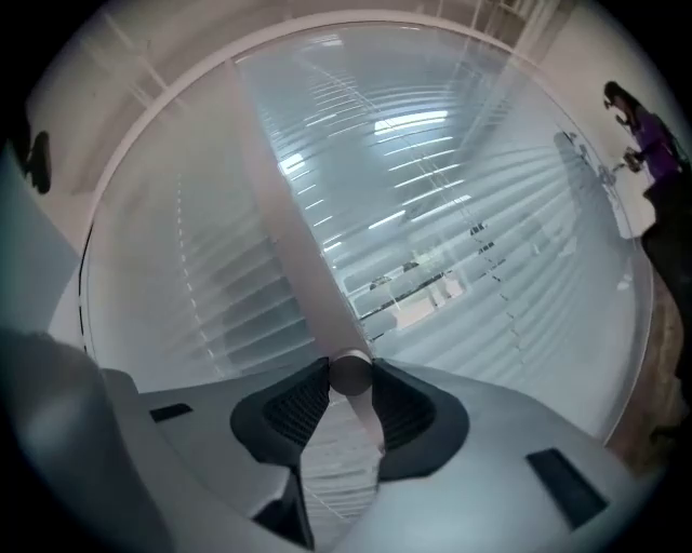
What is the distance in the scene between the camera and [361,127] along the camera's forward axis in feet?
0.591
